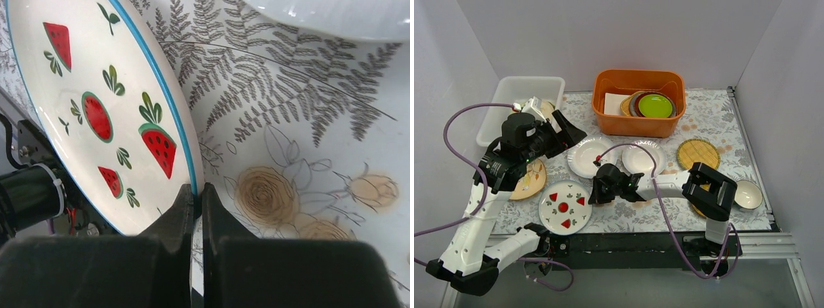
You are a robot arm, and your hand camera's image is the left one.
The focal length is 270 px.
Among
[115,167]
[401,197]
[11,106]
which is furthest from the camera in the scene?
[11,106]

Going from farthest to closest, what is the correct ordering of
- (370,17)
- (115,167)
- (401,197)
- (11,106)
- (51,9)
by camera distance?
(11,106)
(115,167)
(51,9)
(401,197)
(370,17)

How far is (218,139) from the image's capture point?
17.0cm

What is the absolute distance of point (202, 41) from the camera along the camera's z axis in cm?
15.8

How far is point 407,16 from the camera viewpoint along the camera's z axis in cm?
7.4

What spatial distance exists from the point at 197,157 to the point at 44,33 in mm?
152

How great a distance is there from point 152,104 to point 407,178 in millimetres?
131

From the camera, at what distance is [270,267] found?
0.03 meters

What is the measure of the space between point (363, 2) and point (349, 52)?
41mm

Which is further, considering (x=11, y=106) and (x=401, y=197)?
(x=11, y=106)

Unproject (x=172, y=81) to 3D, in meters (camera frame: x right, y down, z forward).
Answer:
(-0.014, -0.031, 0.115)

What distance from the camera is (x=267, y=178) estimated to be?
0.16m

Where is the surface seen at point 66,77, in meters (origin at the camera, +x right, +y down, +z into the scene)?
(-0.104, -0.058, 0.199)

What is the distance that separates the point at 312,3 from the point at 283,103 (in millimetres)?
58

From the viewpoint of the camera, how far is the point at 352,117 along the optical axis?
123 millimetres

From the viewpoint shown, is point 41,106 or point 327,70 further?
point 41,106

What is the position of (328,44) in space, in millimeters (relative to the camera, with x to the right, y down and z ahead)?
(56, -50, 121)

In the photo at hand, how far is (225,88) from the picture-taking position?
157 mm

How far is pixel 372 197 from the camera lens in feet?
0.41

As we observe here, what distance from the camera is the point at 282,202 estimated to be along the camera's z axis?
0.15 meters

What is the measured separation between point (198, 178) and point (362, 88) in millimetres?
84

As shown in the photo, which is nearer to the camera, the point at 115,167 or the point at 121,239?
the point at 121,239

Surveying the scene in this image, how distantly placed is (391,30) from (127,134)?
0.16 metres
